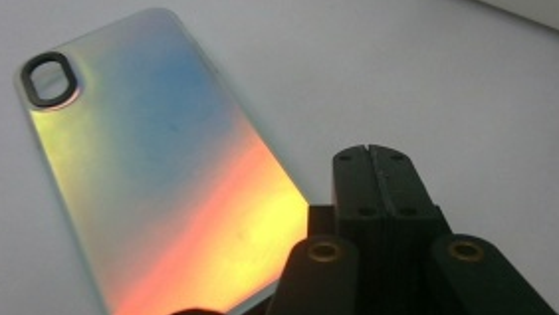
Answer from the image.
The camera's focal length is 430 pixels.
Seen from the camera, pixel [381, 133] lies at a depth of eighteen centimetres.
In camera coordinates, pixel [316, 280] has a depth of seven centimetres.
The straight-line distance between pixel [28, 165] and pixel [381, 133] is fourteen centimetres.
